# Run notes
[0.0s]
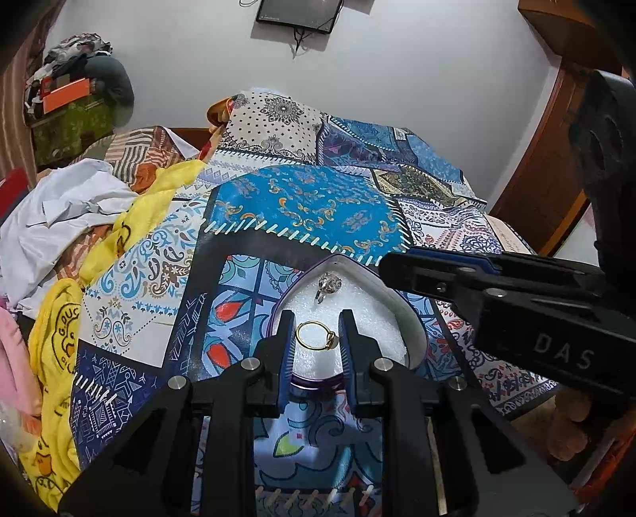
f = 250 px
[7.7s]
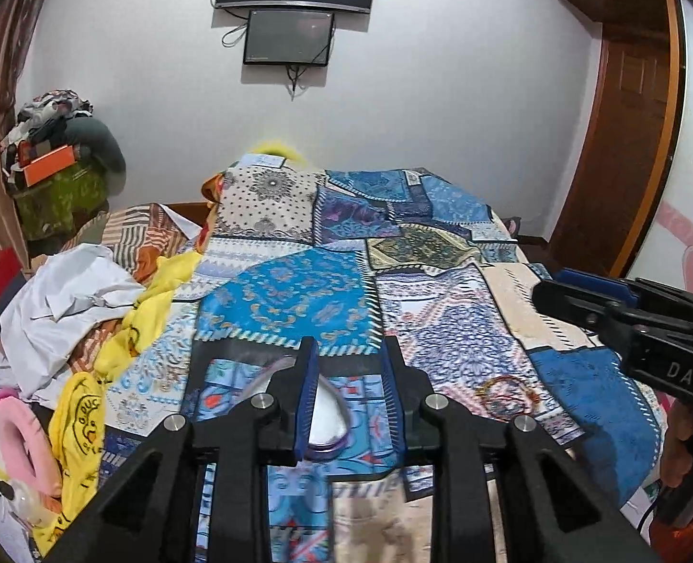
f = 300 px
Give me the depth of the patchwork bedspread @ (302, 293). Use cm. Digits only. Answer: 38.6
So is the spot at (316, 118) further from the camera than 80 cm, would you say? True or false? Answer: true
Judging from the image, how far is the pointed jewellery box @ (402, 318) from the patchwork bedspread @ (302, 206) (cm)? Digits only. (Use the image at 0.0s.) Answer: 15.3
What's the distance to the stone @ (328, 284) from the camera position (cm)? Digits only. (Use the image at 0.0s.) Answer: 16.2
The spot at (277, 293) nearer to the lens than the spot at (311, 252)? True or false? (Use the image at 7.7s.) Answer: true
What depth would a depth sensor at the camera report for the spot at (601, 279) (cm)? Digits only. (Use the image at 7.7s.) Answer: 12.5
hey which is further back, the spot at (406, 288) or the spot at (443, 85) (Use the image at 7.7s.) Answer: spot at (443, 85)
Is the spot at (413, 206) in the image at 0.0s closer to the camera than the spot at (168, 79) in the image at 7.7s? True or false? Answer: true
